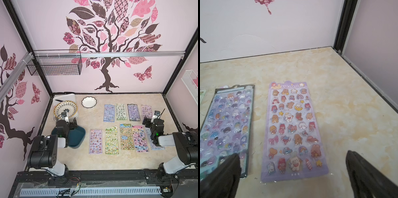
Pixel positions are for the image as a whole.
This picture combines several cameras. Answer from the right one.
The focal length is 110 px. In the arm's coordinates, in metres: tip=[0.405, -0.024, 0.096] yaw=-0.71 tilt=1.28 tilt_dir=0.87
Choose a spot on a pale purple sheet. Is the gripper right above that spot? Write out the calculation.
Pale purple sheet: at (292, 130)
Where the gripper would land: (296, 183)
Gap right in the image ≈ -0.009 m
Gap up in the image ≈ 0.073 m
Image right, in the arm's axes = (cos(yaw), sin(yaw)) = (cos(-0.71), sin(-0.71)) = (0.758, -0.652)
Image up, in the arm's axes = (-sin(yaw), cos(yaw)) = (0.652, 0.758)
Move = gap right · image right + gap up · image up = -0.009 · (0.758, -0.652) + 0.073 · (0.652, 0.758) = (0.041, 0.061) m
New position = tip + move = (0.405, -0.024) + (0.041, 0.061) = (0.446, 0.037) m
Distance to move = √(0.041² + 0.061²) = 0.073 m
Lined up (within 0.02 m)? 0.073 ≥ 0.02, so no
